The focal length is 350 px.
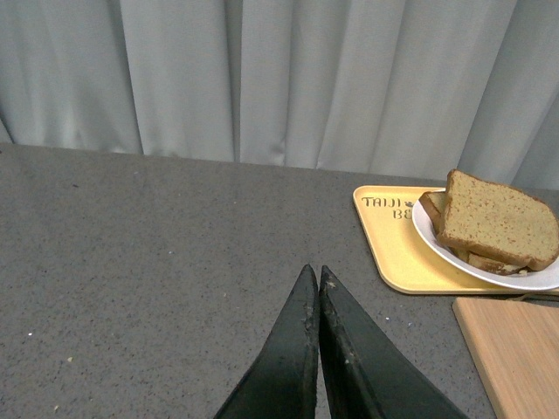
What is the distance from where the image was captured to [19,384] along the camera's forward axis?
0.989ft

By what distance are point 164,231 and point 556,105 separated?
665 mm

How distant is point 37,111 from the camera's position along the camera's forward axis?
0.64 meters

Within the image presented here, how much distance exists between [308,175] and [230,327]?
14.11 inches

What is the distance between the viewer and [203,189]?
1.907ft

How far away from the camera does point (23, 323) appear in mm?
351

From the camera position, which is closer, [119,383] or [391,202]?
[119,383]

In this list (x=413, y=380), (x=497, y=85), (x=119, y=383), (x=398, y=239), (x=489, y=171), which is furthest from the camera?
(x=489, y=171)

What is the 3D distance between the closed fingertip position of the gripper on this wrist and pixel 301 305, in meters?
0.02

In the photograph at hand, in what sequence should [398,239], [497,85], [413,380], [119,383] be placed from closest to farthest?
1. [413,380]
2. [119,383]
3. [398,239]
4. [497,85]

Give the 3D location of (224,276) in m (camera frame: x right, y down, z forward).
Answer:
(-0.067, 0.075, 0.423)

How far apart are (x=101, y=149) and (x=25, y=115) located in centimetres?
14.6

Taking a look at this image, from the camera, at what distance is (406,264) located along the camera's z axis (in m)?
0.46

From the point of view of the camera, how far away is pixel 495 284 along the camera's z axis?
432 mm

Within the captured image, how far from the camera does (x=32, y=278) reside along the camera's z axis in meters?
0.40

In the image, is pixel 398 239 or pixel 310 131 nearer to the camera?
pixel 398 239

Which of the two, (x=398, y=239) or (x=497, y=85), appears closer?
(x=398, y=239)

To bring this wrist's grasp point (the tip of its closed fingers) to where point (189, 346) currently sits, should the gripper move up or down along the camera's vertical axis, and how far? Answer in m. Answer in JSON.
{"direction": "down", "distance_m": 0.111}

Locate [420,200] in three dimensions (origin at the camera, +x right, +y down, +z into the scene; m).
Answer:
(0.212, -0.021, 0.522)

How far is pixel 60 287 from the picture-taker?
393 millimetres

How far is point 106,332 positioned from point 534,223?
523 millimetres

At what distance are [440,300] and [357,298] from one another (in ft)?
0.33

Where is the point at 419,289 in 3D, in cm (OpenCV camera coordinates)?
(16.6, 8.8, 41.0)

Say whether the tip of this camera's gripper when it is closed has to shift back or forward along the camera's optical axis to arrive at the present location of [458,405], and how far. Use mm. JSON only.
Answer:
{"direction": "forward", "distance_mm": 210}

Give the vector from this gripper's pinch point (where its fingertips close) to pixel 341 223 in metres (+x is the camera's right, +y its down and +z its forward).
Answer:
(0.085, -0.006, 0.428)

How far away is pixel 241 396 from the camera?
5.7cm

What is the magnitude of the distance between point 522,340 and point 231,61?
54.1 cm
